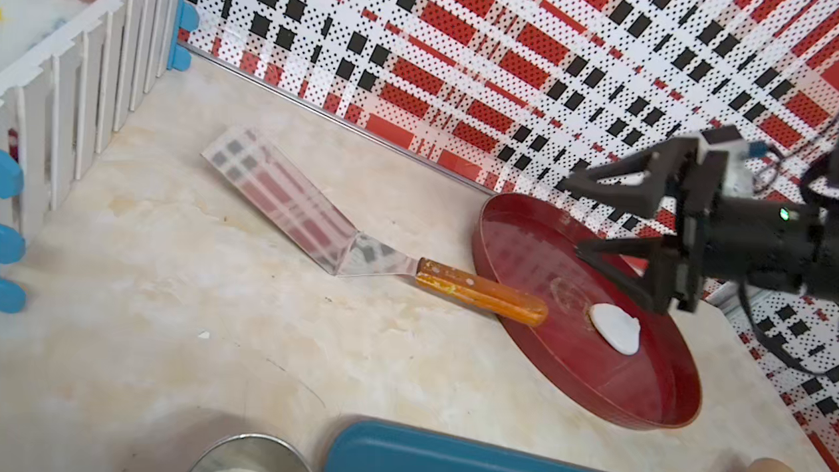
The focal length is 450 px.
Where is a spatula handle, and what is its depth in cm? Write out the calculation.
Location: (440, 278)
Endpoints: (416, 270), (546, 315)
Apparent span = sqrt((546 - 416)^2 + (315 - 270)^2) = 138 px
Real span: about 12.4 cm
Distance = focal length * real span / apparent span = 450 * 12.4 / 138 = 40.4 cm
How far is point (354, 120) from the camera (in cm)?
59.4
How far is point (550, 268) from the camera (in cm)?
54.0
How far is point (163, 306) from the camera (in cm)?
27.4
